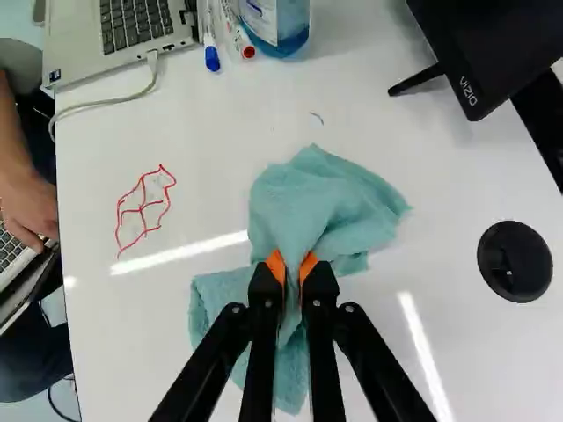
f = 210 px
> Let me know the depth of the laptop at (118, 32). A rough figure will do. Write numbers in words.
twenty-nine centimetres
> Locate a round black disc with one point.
(515, 261)
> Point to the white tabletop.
(114, 352)
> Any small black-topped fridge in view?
no
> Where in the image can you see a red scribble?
(143, 211)
